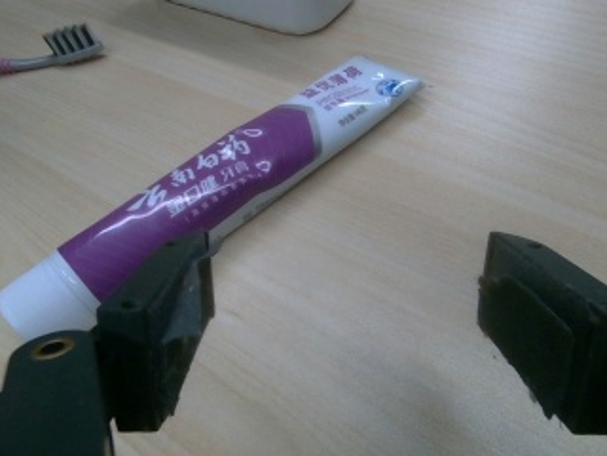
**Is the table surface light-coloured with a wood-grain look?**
Yes, the table has a light wood-grain surface.

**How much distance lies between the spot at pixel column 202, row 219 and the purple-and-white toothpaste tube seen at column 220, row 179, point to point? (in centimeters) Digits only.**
1.7

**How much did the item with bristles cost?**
Can't tell from the photo

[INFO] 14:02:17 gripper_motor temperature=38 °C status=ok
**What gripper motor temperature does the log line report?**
The log line reports a gripper motor temperature of 38 °C.

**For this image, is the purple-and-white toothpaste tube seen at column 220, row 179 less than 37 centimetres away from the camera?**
yep

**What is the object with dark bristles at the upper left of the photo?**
A toothbrush

